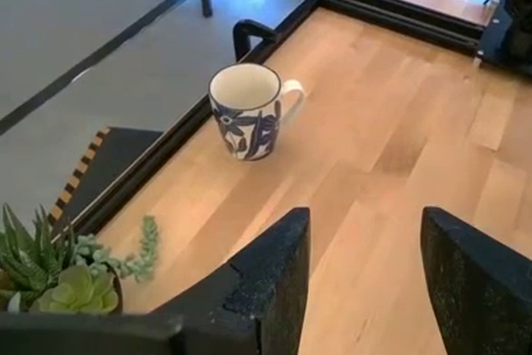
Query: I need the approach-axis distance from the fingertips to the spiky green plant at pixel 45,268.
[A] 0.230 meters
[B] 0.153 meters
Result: A
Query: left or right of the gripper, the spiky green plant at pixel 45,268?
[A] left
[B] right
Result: A
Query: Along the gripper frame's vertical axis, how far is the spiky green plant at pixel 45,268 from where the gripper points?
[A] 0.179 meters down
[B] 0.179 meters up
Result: A
